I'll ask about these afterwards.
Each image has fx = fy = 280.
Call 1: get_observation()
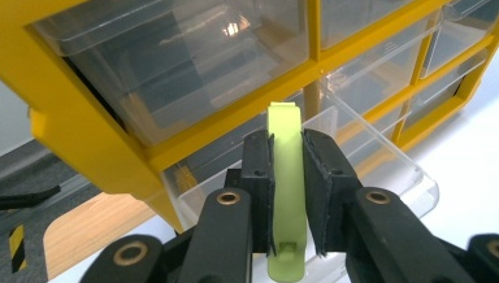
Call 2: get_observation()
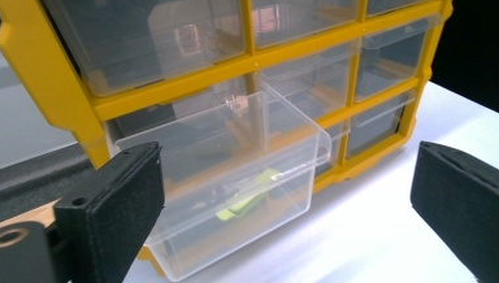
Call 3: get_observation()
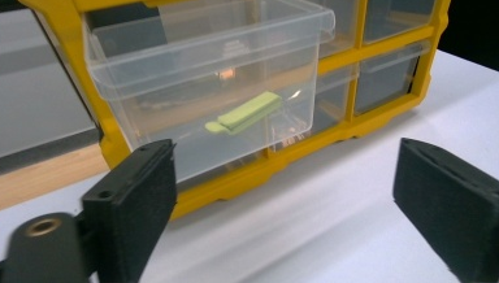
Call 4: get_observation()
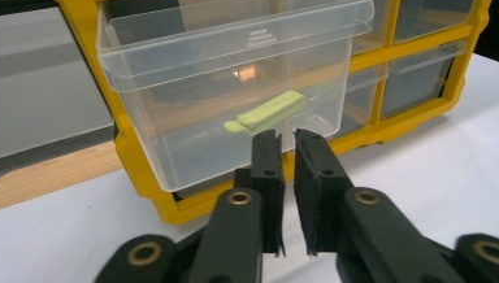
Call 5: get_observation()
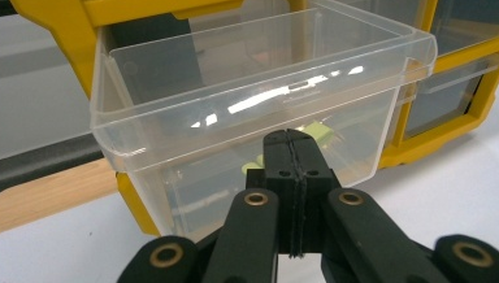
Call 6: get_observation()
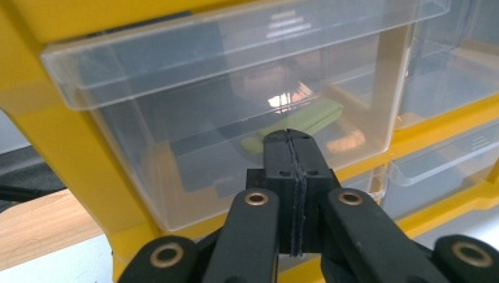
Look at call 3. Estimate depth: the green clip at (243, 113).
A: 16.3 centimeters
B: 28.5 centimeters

A

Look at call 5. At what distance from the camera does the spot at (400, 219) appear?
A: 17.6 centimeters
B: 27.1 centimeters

B

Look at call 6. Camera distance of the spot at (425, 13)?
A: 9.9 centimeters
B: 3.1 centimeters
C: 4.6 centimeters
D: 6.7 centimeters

A

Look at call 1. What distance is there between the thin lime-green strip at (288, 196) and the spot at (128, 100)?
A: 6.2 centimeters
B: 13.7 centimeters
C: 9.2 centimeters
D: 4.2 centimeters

C

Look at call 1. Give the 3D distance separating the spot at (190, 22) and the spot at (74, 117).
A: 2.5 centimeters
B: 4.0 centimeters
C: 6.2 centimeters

C

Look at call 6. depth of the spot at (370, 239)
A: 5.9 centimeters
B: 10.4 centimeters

A

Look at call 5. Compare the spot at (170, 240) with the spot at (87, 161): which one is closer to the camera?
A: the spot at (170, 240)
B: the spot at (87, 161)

A

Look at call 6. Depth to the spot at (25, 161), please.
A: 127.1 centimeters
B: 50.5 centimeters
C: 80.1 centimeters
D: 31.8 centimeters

A

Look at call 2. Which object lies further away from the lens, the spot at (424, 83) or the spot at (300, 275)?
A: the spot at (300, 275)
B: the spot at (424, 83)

B

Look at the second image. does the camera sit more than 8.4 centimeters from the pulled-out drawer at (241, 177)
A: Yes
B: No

A

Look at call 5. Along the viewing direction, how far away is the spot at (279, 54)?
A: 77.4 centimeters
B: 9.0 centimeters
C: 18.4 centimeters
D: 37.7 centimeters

C

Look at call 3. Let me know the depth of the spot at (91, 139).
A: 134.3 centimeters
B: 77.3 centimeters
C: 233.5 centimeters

A

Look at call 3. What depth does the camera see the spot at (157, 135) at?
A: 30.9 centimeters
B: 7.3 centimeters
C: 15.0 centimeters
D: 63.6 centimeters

C

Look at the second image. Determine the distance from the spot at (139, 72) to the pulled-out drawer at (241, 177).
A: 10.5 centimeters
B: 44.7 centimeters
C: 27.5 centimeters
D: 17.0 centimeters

A

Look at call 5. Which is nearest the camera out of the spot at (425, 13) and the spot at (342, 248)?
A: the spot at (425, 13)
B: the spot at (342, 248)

B

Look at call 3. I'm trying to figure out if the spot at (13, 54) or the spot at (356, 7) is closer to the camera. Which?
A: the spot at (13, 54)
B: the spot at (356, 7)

B

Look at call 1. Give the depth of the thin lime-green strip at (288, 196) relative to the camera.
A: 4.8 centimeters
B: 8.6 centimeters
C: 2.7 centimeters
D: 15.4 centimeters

B

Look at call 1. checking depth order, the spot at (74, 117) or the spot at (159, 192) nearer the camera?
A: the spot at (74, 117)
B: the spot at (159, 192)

A

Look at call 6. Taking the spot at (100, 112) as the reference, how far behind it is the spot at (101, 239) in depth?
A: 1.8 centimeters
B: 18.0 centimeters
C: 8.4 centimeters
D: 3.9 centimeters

B

